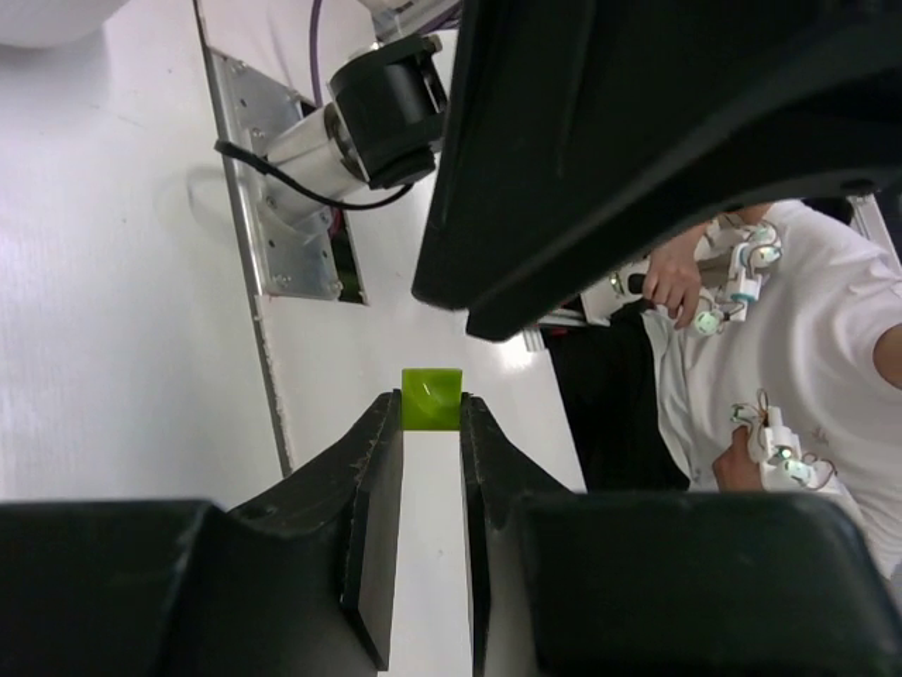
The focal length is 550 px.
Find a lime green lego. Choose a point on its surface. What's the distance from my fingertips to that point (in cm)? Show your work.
Where the fingertips would meet: pixel (431, 408), depth ≈ 14.9 cm
Lime green lego: pixel (430, 391), depth ≈ 14.6 cm
Ahead = object depth − fingertip depth = 14.6 − 14.9 = -0.3 cm
Right of the fingertips ≈ 0.0 cm
Down from the fingertips ≈ -0.5 cm
Total distance = √(ahead² + right² + down²) = √((-0.3)² + 0.0² + (-0.5)²) = 0.6 cm
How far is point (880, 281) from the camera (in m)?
0.94
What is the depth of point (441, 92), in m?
0.36
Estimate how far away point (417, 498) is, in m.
0.50
